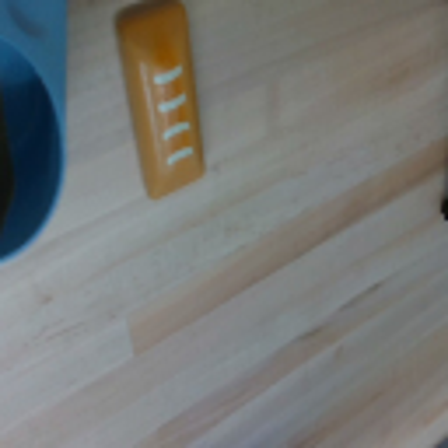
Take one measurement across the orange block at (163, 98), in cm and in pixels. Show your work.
True size ~ 4.6 cm
Edge pixels: (131, 103), (193, 95)
Size in the image = sqrt((193 - 131)**2 + (103 - 95)**2) = 63 px
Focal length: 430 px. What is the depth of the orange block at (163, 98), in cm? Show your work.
Distance from the camera = focal length * true size / size in the image = 430 * 4.6 / 63 = 31.4 cm
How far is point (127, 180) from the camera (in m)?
0.342
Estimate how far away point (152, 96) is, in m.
0.308
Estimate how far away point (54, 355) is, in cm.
35.6
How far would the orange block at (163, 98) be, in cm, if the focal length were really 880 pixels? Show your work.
Distance from the camera = focal length * true size / size in the image = 880 * 4.6 / 63 = 64.3 cm
